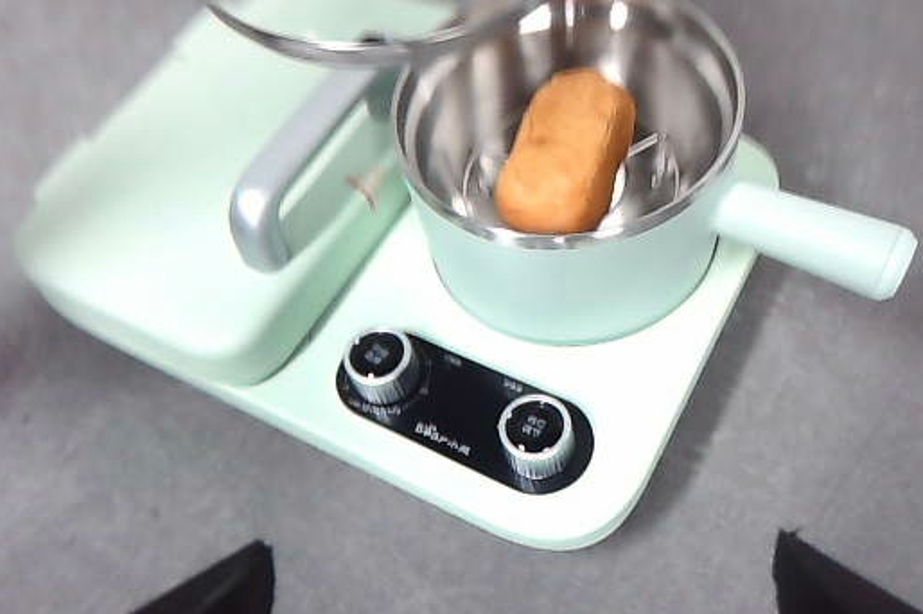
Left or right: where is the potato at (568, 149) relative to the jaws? right
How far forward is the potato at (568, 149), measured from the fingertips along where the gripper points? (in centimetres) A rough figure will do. roughly 26 centimetres
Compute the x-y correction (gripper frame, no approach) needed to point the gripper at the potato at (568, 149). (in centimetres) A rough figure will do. right: 2 centimetres and up: 3 centimetres
